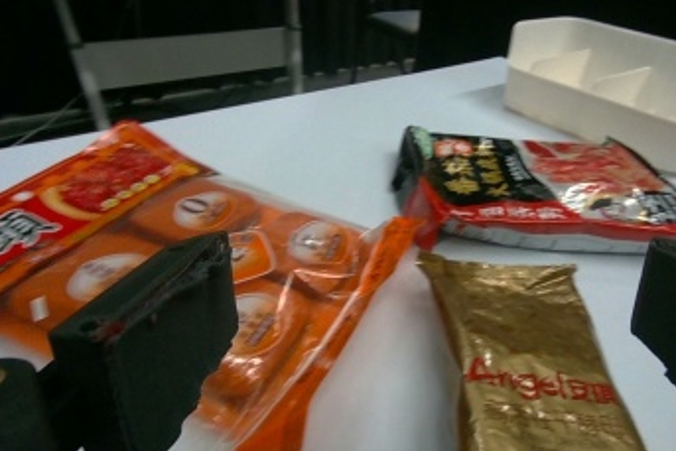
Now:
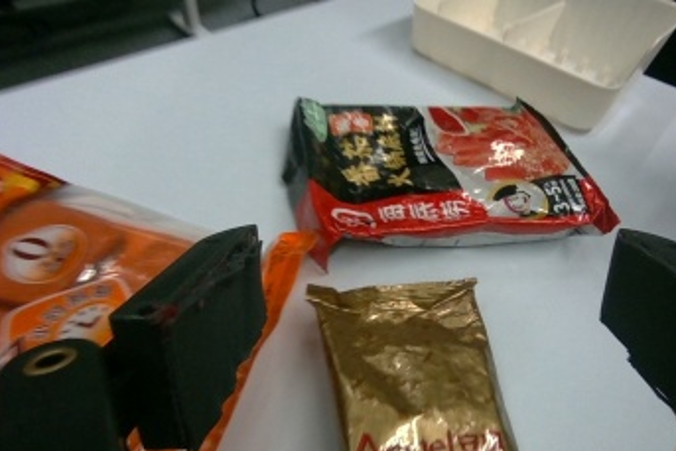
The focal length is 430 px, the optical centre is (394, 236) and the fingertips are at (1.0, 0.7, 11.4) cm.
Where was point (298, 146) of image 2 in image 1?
[408, 159]
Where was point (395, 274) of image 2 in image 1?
[496, 259]
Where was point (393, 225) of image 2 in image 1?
[494, 218]
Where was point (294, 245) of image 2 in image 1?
[405, 224]
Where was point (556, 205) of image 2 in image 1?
[653, 215]
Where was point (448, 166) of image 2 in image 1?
[543, 182]
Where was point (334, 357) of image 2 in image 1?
[445, 300]
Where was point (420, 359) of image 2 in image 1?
[526, 316]
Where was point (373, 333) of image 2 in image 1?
[479, 296]
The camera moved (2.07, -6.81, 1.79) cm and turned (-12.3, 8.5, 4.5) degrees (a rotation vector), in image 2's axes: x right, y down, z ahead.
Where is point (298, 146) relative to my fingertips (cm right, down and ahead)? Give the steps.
In image 1: (408, 159)
Lens distortion: small
Corrected for the turn = (408, 159) rotated by (12.3, -8.5, -4.5) degrees = (332, 59)
Shift in y = 59 - 146 = -87 px
Pixels from centre = 59 - 236 = -177 px
Depth = (focal length * move down - pixels from centre * move ahead) / shift = (430 * (-6.81) - (-177) * 1.79) / (-87) = (-2928.3 - (-316.83)) / (-87) = -2611.47 / (-87) = 30.0 cm
Right of the camera = (x - centre x) * depth / focal length = (298 - 394) * 30.0 / 430 = -6.7 cm
Down from the camera = (y - centre y) * depth / focal length = (146 - 236) * 30.0 / 430 = -6.3 cm
Offset = (right, down, depth) - fingertips = (-6.7, -6.3, 30.0) - (1.0, 0.7, 11.4) = (-7.7, -7.0, 18.6) cm
Between the fingers? no
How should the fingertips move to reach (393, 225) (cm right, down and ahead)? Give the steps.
In image 1: (494, 218)
Lens distortion: small
Corrected for the turn = (494, 218) rotated by (12.3, -8.5, -4.5) degrees = (425, 119)
Shift in y = 119 - 225 = -106 px
Pixels from centre = 119 - 236 = -117 px
Depth = (focal length * move down - pixels from centre * move ahead) / shift = (430 * (-6.81) - (-117) * 1.79) / (-106) = (-2928.3 - (-209.43)) / (-106) = -2718.87 / (-106) = 25.6 cm
Right of the camera = (x - centre x) * depth / focal length = (393 - 394) * 25.6 / 430 = -0.1 cm
Down from the camera = (y - centre y) * depth / focal length = (225 - 236) * 25.6 / 430 = -0.7 cm
Offset = (right, down, depth) - fingertips = (-0.1, -0.7, 25.6) - (1.0, 0.7, 11.4) = (-1.1, -1.4, 14.2) cm
Between the fingers? no
